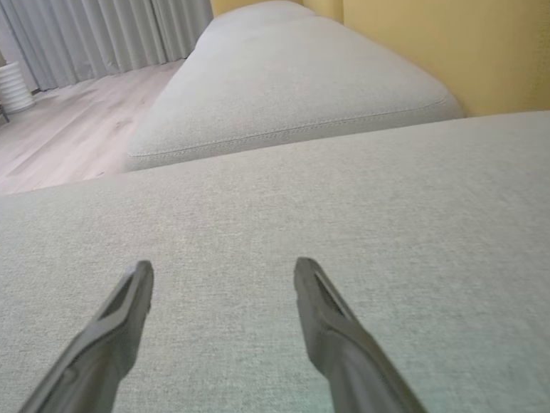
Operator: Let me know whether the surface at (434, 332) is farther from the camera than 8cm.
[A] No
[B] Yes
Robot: [B] Yes
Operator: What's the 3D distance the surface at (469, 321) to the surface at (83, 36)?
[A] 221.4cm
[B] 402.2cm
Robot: [B] 402.2cm
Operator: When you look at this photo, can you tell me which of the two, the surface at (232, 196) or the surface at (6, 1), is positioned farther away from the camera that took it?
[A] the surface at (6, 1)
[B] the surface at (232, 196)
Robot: [A] the surface at (6, 1)
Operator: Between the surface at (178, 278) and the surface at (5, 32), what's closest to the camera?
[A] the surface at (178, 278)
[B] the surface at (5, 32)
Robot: [A] the surface at (178, 278)
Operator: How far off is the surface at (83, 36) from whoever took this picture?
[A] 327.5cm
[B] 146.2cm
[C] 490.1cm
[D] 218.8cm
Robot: [A] 327.5cm
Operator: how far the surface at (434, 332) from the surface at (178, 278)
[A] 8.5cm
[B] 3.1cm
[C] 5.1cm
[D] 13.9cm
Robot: [D] 13.9cm
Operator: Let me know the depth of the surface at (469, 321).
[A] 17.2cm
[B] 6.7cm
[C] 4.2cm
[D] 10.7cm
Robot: [A] 17.2cm
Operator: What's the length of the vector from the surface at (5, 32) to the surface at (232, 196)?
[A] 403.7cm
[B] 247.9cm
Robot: [A] 403.7cm
